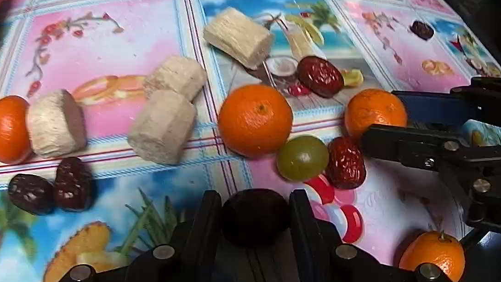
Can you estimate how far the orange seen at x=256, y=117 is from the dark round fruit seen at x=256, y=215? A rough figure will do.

Straight line: 44mm.

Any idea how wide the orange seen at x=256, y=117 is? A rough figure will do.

Close to 35mm.

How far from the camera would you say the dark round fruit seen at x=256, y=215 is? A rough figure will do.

About 110mm.

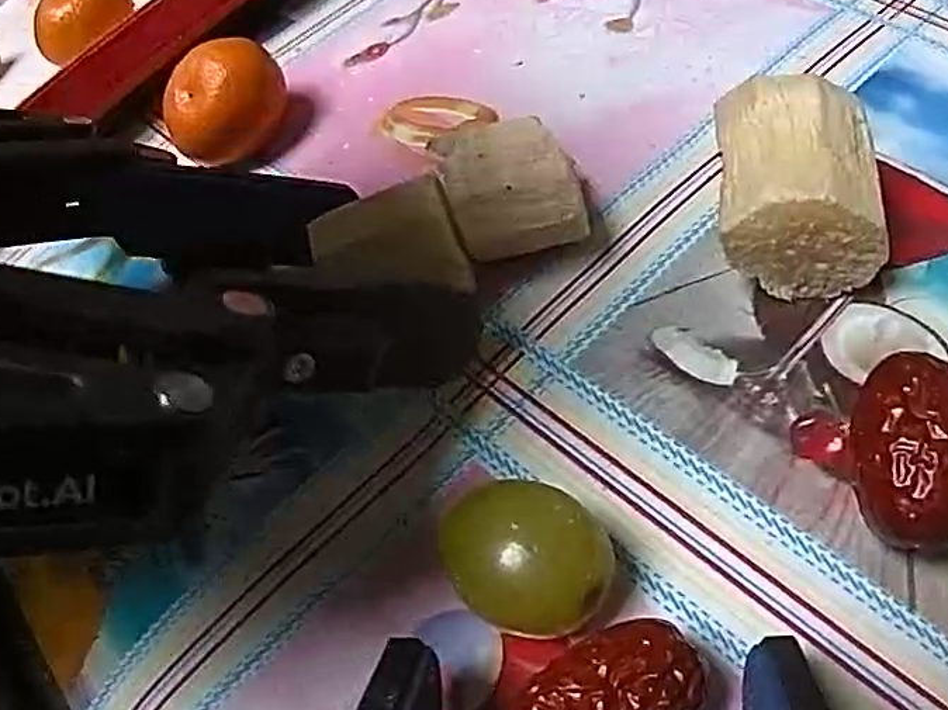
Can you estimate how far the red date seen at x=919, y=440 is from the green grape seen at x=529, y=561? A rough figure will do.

Straight line: 61mm.

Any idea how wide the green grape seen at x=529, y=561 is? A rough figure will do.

Close to 27mm.

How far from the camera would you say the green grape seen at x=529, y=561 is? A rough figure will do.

About 124mm.

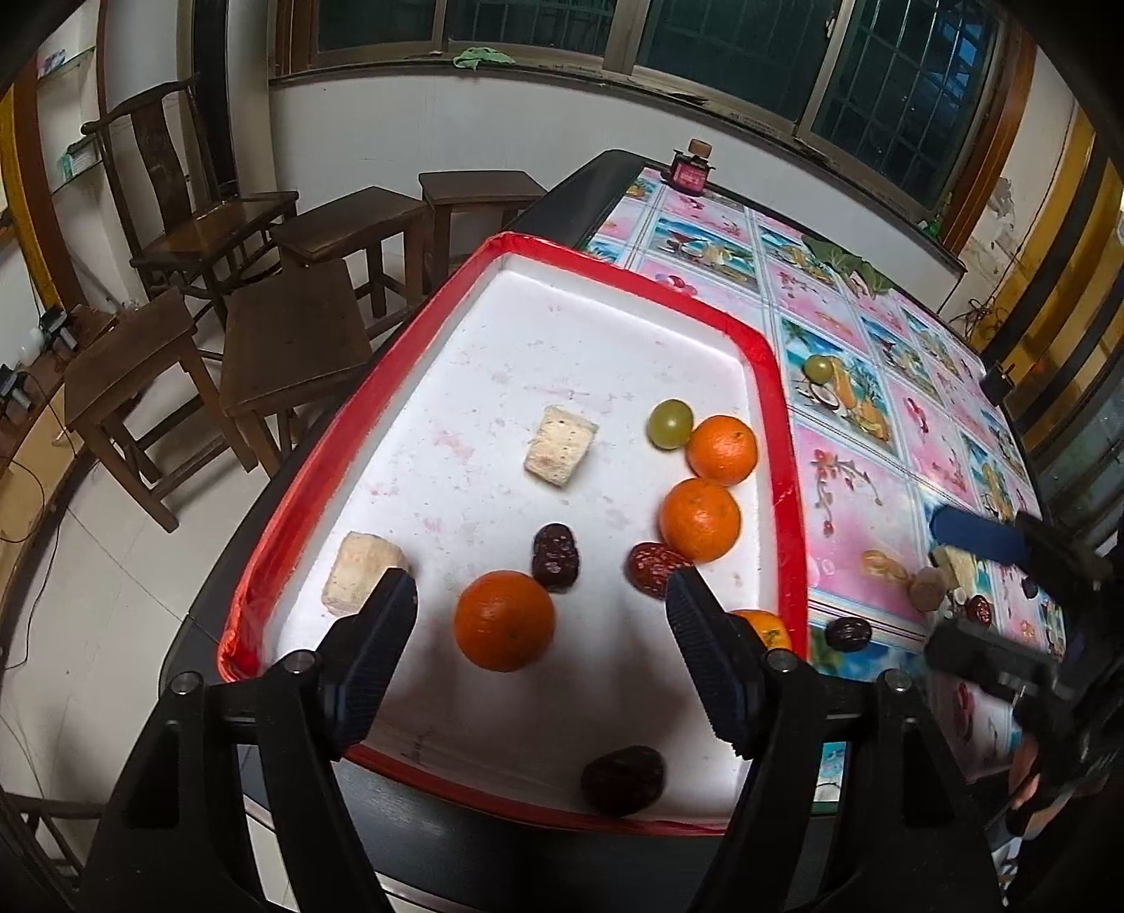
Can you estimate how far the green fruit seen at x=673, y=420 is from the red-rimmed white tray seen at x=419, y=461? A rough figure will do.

Straight line: 123mm.

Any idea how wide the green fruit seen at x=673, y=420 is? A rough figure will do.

Close to 22mm.

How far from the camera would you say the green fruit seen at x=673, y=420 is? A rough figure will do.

About 208mm.

